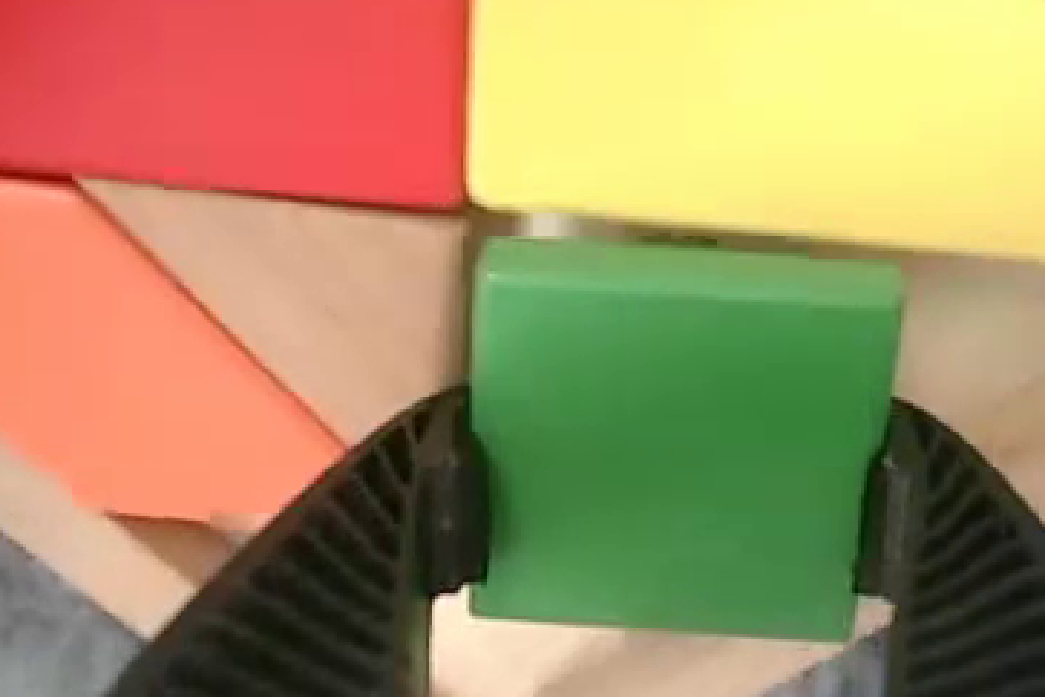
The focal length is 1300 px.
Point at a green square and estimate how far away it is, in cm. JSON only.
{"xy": [680, 401], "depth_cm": 11.2}
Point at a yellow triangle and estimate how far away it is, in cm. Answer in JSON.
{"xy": [758, 18], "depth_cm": 10.9}
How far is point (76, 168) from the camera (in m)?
0.116
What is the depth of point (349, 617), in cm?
9.5
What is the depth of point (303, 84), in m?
0.112
